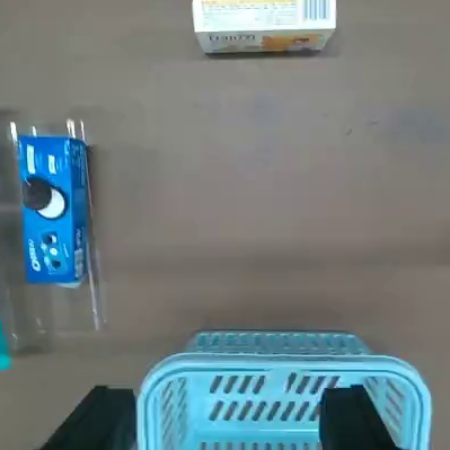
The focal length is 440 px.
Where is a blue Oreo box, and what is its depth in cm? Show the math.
Location: (53, 161)
Edge pixels: (52, 137), (56, 282)
Span in pixels = √((56 - 52)² + (282 - 137)²) = 145 px
True span ≈ 17.4 cm
Depth = focal length × true span / span in pixels = 440 × 17.4 / 145 = 52.8 cm
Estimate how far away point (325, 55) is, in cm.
57.3
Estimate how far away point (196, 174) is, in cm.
59.8
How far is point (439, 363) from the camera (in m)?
0.662
